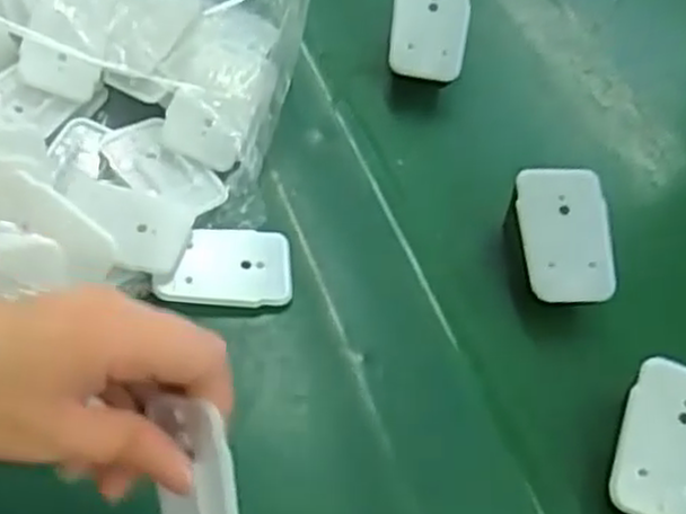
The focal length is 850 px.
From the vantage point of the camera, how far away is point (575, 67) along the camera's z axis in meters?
0.549

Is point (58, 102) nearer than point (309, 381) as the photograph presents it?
No

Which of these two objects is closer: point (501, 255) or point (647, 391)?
point (647, 391)

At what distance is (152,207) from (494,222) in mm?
186

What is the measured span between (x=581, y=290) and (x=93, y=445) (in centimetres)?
25.7

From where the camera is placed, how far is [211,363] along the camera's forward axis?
284 mm

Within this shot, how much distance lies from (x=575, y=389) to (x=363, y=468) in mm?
116

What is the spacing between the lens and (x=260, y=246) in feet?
1.409

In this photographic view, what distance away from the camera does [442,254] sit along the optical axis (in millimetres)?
470

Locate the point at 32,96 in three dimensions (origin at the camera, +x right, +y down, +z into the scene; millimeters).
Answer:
(-169, -88, 445)

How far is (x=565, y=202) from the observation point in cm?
43.5

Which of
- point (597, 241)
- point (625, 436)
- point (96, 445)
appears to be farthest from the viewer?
point (597, 241)

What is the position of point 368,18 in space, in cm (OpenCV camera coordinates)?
(2.1, -21.2, 77.0)

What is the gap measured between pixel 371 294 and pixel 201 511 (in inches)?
7.39

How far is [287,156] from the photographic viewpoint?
1.595ft

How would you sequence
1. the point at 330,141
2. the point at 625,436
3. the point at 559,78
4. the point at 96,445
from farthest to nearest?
1. the point at 559,78
2. the point at 330,141
3. the point at 625,436
4. the point at 96,445

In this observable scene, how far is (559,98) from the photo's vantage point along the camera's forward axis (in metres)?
0.527

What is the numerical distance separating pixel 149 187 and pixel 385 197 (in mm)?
133

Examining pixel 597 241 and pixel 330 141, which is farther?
pixel 330 141

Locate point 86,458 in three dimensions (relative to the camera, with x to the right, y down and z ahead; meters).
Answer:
(-0.086, 0.068, 0.275)

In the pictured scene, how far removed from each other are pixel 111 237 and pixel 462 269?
0.185m

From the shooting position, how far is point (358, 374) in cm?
40.5

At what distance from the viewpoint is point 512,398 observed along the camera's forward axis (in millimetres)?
423
